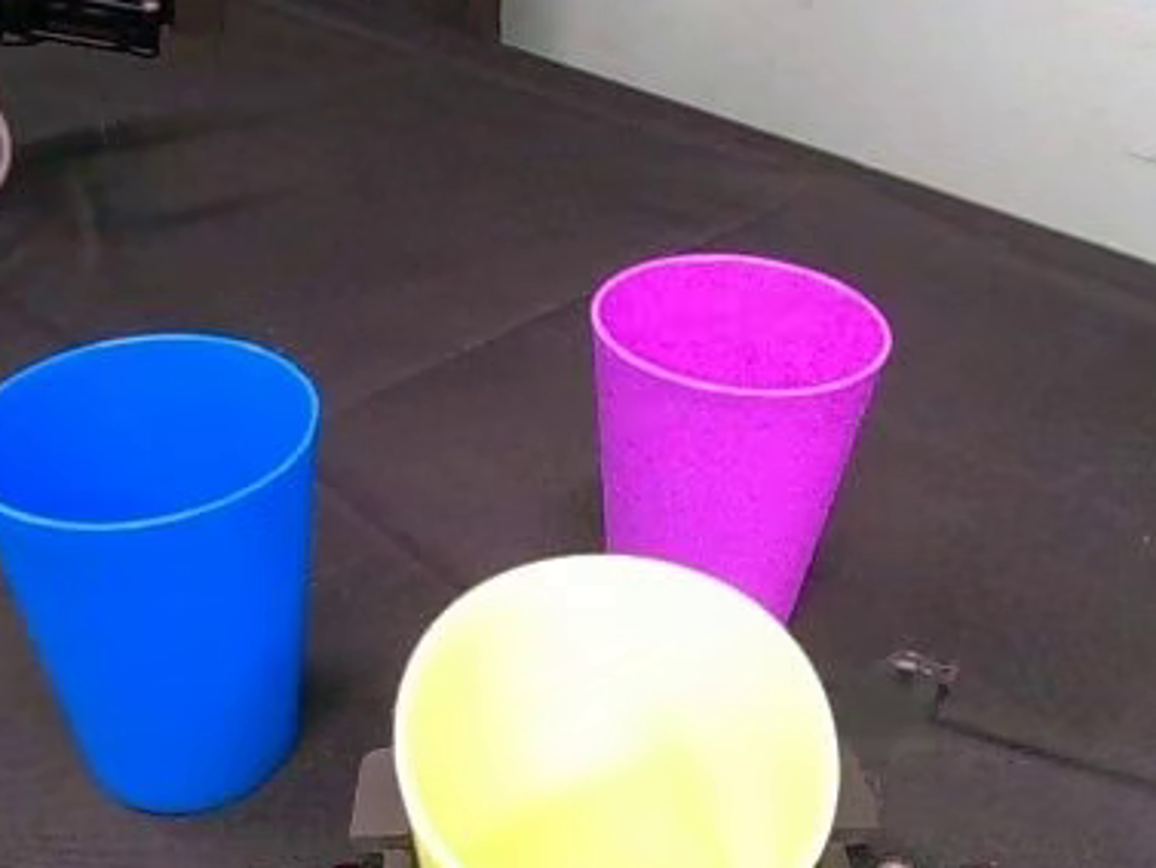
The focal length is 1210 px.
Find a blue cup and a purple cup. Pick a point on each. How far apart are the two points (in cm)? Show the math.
Blue cup: at (139, 467), depth: about 25.3 cm
Purple cup: at (697, 403), depth: about 23.5 cm
Difference across the image: about 11.5 cm
Depth difference = 25.3 - 23.5 = 1.8 cm
Distance = sqrt(difference across the image^2 + depth difference^2) = sqrt(11.5^2 + 1.8^2) = 11.6 cm
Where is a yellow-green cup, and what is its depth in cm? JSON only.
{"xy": [617, 743], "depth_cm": 18.3}
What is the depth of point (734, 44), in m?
0.909
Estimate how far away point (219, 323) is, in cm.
41.5
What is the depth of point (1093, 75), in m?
0.722
